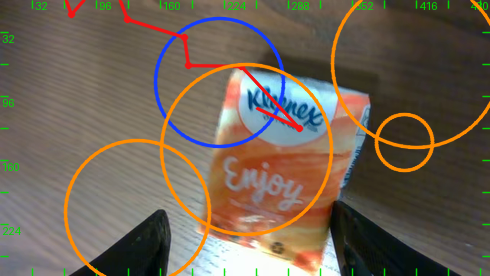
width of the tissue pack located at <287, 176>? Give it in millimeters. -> 50 millimetres
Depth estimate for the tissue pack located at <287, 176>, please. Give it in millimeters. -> 89 millimetres
